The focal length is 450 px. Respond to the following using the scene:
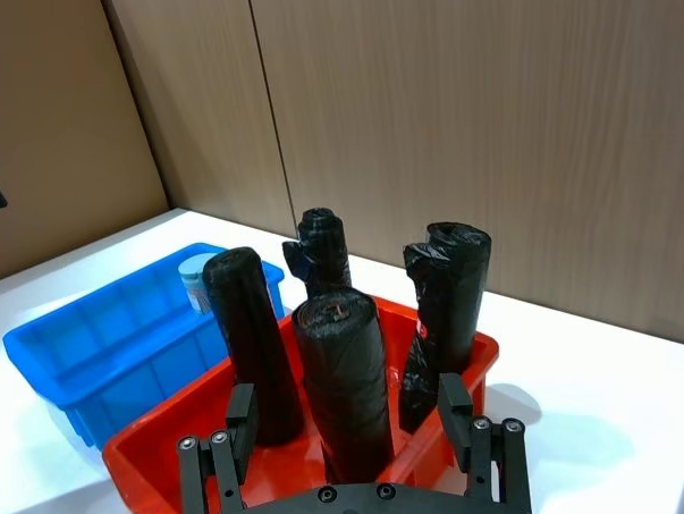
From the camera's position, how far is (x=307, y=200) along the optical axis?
67.8cm

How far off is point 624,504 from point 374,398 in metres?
0.188

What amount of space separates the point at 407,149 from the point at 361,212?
125 mm

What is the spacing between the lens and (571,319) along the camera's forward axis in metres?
0.463

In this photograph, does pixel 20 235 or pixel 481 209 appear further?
pixel 20 235

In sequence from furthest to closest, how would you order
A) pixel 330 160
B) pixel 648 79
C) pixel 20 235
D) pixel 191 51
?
pixel 20 235 → pixel 191 51 → pixel 330 160 → pixel 648 79

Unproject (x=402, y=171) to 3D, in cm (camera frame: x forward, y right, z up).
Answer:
(53.7, 7.2, 10.2)

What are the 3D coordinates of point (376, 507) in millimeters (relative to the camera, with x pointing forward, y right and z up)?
(110, 8, -62)

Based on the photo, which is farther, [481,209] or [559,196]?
[481,209]

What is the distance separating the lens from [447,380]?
155mm

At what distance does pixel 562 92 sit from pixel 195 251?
44.9 centimetres

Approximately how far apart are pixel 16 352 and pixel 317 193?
40.7cm

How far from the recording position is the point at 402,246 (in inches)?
23.29

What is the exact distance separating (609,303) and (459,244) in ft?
0.808

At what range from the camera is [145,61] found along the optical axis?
2.645 feet

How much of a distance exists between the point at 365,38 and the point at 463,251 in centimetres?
31.8

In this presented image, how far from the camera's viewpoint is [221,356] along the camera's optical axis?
448mm

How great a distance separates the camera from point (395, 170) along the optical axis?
1.786ft

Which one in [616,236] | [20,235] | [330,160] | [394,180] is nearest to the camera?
[616,236]

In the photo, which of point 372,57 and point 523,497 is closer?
point 523,497

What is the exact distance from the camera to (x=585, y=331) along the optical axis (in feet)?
1.453

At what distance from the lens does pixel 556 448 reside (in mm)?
332

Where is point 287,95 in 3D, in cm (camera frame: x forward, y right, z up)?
(61.2, -7.5, 22.2)
